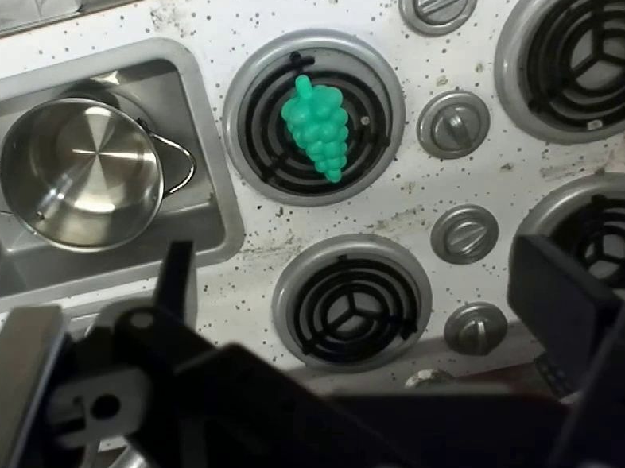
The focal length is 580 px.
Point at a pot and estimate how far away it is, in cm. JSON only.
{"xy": [83, 175], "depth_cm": 48.9}
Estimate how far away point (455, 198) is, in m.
0.470
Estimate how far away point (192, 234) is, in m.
0.484
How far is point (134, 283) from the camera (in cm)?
49.1
